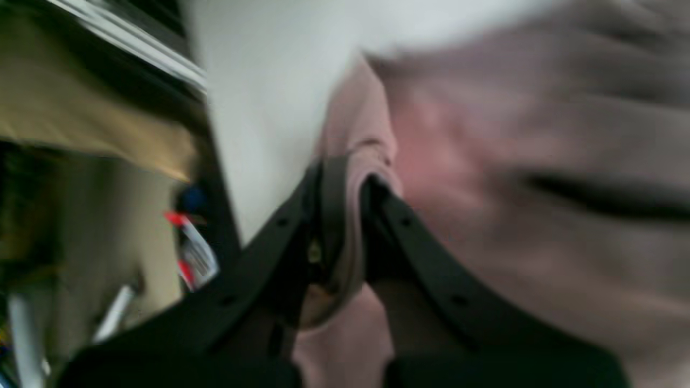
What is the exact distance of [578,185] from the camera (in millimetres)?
150

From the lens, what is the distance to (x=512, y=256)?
0.153 meters

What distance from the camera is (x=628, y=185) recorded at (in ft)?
0.452

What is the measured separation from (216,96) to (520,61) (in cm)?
31.1

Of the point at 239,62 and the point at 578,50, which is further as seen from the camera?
the point at 239,62

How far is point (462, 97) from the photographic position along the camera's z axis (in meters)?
0.193

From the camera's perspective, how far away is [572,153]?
0.506 ft

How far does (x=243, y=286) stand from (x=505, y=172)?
162 millimetres

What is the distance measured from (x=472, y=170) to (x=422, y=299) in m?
0.138

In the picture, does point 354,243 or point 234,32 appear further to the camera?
point 234,32

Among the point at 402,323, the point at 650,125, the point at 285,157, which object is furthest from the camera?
the point at 285,157

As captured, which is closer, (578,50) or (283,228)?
(283,228)

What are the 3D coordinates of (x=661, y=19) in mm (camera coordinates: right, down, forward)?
(162, -90, 147)

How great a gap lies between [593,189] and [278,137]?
0.234 meters

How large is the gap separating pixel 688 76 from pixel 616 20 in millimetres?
46

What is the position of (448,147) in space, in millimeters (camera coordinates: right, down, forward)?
(67, -31, 192)

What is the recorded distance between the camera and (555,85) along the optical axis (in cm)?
16.7

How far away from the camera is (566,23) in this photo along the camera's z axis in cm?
17.0

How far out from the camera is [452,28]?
20.8 centimetres

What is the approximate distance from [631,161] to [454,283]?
5.59 inches

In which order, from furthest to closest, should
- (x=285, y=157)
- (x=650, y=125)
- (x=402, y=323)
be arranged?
(x=285, y=157), (x=650, y=125), (x=402, y=323)

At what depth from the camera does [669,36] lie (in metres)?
0.144

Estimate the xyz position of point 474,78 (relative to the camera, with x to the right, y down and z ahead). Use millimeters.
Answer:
(84, -75, 192)
